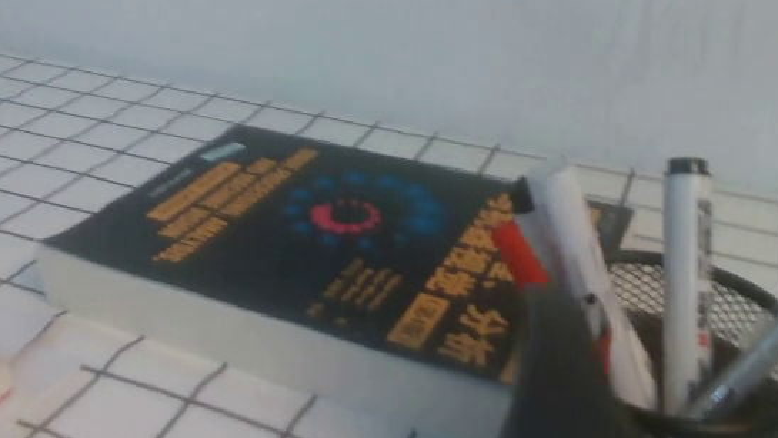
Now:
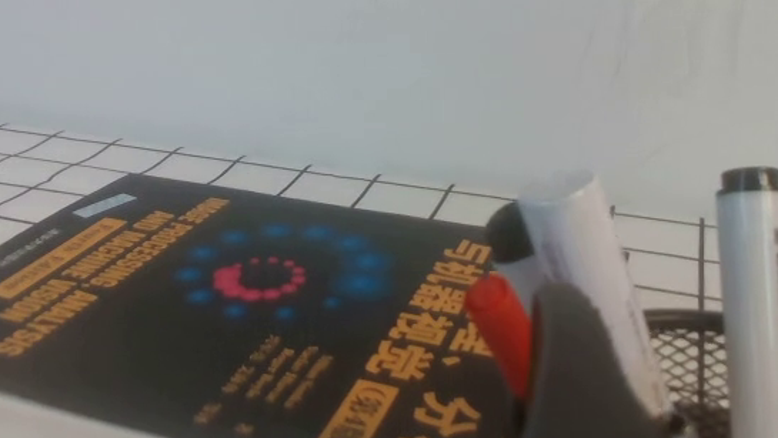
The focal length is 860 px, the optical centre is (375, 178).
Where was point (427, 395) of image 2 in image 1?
[470, 307]
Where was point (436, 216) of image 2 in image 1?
[484, 170]
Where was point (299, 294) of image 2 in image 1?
[375, 229]
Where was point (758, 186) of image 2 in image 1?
[690, 171]
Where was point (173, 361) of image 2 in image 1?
[287, 272]
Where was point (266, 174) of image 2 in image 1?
[343, 128]
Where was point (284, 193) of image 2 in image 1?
[359, 145]
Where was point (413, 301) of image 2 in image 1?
[462, 239]
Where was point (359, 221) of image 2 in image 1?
[420, 173]
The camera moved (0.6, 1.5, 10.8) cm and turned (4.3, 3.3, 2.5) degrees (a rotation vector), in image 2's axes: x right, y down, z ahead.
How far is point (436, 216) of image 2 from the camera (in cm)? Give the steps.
Same point in image 1: (484, 170)
Lens distortion: small
Without the rotation = (484, 170) rotated by (-4.3, -3.3, -2.5) degrees = (435, 231)
Parallax in y = 231 - 216 = 15 px
Pixels from centre = 231 - 178 = 53 px
Depth = (focal length × move down - pixels from centre × move ahead) / parallax = (860 × 1.5 - 53 × 10.8) / 15 = (1290 - 572.4) / 15 = 717.6 / 15 = 47.8 cm
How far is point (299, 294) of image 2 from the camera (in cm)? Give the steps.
Same point in image 1: (375, 229)
Lens distortion: small
Without the rotation = (375, 229) rotated by (-4.3, -3.3, -2.5) degrees = (329, 295)
Parallax in x = 329 - 299 = 30 px
Pixels from centre = 329 - 375 = -46 px
Depth = (focal length × move right - pixels from centre × move ahead) / parallax = (860 × 0.6 - (-46) × 10.8) / 30 = (516 - (-496.8)) / 30 = 1012.8 / 30 = 33.8 cm
